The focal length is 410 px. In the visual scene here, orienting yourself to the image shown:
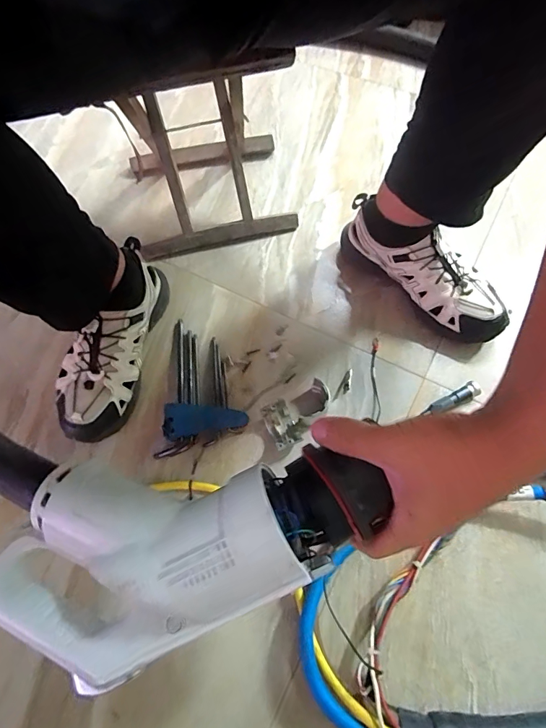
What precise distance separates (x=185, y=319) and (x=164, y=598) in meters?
0.45

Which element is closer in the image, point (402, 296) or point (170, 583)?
point (170, 583)

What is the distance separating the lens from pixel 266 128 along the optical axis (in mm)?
844

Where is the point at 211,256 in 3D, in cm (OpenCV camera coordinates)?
(-10.3, -18.2, 69.2)

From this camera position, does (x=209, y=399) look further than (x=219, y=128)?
No

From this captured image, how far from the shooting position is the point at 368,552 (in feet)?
0.93

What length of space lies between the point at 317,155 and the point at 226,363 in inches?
18.55

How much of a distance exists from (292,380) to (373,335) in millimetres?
140

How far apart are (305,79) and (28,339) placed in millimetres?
789

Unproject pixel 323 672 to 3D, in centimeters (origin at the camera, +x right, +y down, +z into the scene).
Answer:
(5.1, 30.8, 41.0)

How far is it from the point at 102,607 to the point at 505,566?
0.43 metres

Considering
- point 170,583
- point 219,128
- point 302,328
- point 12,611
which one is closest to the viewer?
point 170,583

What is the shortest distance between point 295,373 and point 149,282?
0.24 meters

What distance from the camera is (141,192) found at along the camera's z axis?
770 mm

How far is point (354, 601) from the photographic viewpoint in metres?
0.47

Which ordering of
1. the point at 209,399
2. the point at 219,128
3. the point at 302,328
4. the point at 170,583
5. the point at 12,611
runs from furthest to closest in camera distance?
the point at 219,128
the point at 302,328
the point at 209,399
the point at 12,611
the point at 170,583

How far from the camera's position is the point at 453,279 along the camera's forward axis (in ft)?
1.86

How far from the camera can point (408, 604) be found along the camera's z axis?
18.15 inches

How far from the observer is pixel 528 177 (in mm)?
658

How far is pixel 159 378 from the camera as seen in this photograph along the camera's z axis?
23.75 inches

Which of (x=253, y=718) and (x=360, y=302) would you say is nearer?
(x=253, y=718)

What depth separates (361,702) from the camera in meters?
0.40

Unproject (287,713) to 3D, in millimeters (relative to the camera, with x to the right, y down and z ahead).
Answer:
(15, 362, 426)
